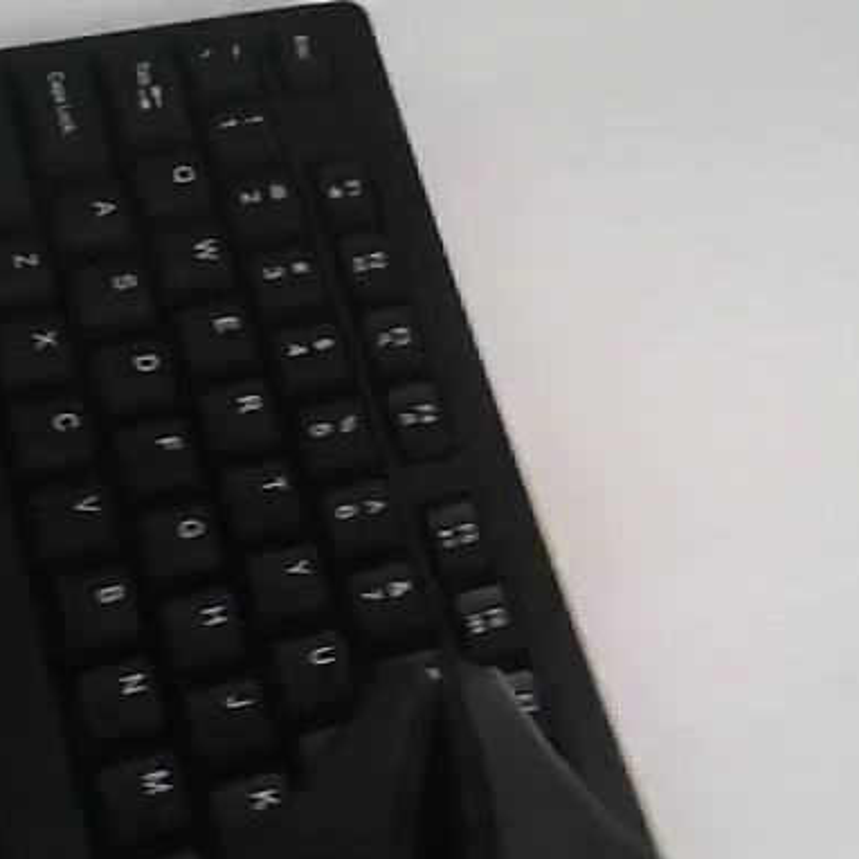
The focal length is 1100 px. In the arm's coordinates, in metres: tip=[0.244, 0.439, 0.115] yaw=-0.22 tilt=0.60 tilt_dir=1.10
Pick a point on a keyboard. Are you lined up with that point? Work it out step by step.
Keyboard: at (136, 450)
Going straight down, the gripper lands at: (318, 773)
Gap right in the image ≈ -0.042 m
Gap up in the image ≈ 0.066 m
Image right, in the arm's axes = (cos(yaw), sin(yaw)) = (cos(-0.22), sin(-0.22)) = (0.976, -0.218)
Image up, in the arm's axes = (-sin(yaw), cos(yaw)) = (0.218, 0.976)
Move = gap right · image right + gap up · image up = -0.042 · (0.976, -0.218) + 0.066 · (0.218, 0.976) = (-0.027, 0.074) m
New position = tip + move = (0.244, 0.439) + (-0.027, 0.074) = (0.217, 0.513) m
Length of the move = √((-0.027)² + 0.074²) = 0.079 m
Lined up (within 0.02 m)? 0.079 ≥ 0.02, so no
